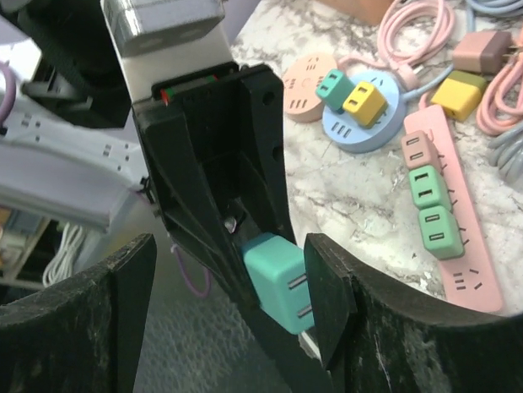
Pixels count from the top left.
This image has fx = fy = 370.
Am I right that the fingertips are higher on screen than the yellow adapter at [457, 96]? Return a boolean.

False

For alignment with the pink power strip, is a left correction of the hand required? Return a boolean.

False

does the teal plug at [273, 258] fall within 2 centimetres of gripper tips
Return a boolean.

False

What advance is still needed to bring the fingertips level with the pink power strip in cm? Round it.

6

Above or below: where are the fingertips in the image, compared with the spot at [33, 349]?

Above

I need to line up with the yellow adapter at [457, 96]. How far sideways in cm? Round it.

right: 24

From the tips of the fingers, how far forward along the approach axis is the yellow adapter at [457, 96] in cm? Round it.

26

